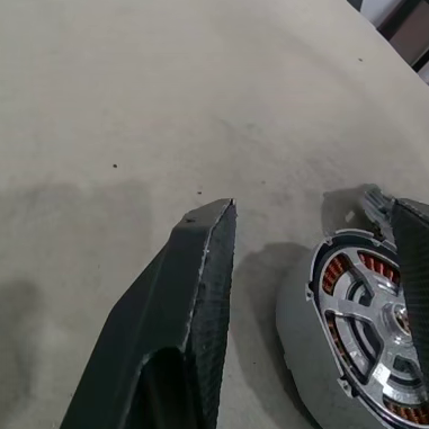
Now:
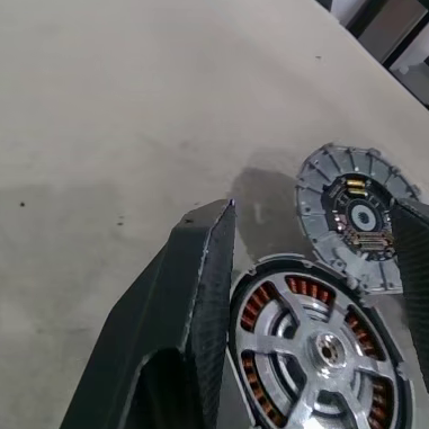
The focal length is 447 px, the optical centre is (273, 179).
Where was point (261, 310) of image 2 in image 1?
[337, 279]
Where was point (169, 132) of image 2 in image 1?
[234, 114]
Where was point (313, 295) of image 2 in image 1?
[381, 272]
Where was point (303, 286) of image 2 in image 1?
[371, 263]
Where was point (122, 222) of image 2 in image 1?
[200, 191]
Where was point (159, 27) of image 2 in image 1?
[218, 18]
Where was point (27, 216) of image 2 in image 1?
[119, 177]
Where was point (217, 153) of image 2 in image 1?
[277, 138]
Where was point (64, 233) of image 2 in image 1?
[151, 196]
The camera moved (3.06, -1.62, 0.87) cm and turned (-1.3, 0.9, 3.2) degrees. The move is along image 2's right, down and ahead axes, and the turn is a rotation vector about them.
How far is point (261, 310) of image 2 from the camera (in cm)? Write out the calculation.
In image 1: (337, 279)
Lens distortion: small
Without the rotation = (337, 279) rotated by (1.3, -0.9, -3.2) degrees = (335, 265)
Shift in x = 335 − 261 = 74 px
Pixels from centre = 335 − 273 = 62 px
Depth = (focal length × move right − pixels from centre × move ahead) / shift = (447 × 3.06 − 62 × 0.87) / 74 = (1367.82 − 53.94) / 74 = 1313.88 / 74 = 17.8 cm
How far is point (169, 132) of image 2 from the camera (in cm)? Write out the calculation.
In image 1: (234, 114)
Lens distortion: small
Without the rotation = (234, 114) rotated by (1.3, -0.9, -3.2) degrees = (223, 106)
Shift in x = 223 − 169 = 54 px
Pixels from centre = 223 − 273 = -50 px
Depth = (focal length × move right − pixels from centre × move ahead) / shift = (447 × 3.06 − (-50) × 0.87) / 54 = (1367.82 − (-43.5)) / 54 = 1411.32 / 54 = 26.1 cm
